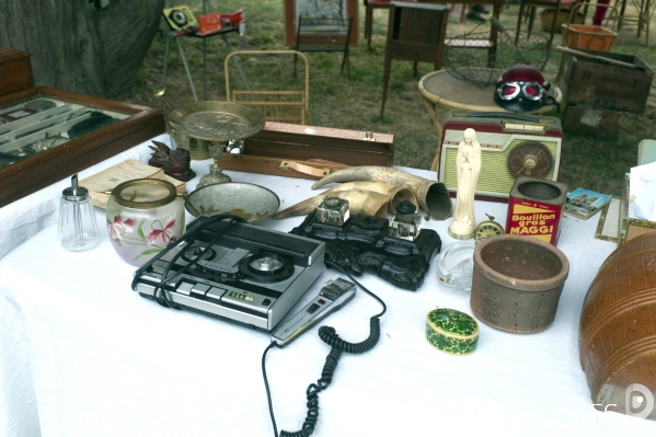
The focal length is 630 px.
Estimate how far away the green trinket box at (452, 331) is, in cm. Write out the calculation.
Opposite edges: (425, 330), (479, 330)
True size ≈ 10.3 cm
Apparent size = 479 − 425 = 54 px
Depth = focal length × true size / apparent size = 630 × 10.3 / 54 = 120.2 cm
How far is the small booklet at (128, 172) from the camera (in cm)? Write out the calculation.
Opposite edges: (92, 200), (185, 183)
True size ≈ 27.5 cm
Apparent size = √((185 − 92)² + (200 − 183)²) = 95 px
Depth = focal length × true size / apparent size = 630 × 27.5 / 95 = 182.4 cm
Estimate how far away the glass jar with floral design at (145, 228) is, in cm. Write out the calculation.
Opposite edges: (139, 178), (139, 267)
True size ≈ 19.9 cm
Apparent size = 267 − 178 = 89 px
Depth = focal length × true size / apparent size = 630 × 19.9 / 89 = 140.9 cm
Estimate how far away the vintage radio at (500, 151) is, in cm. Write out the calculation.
Opposite edges: (438, 154), (561, 154)
True size ≈ 33.9 cm
Apparent size = 561 − 438 = 123 px
Depth = focal length × true size / apparent size = 630 × 33.9 / 123 = 173.6 cm
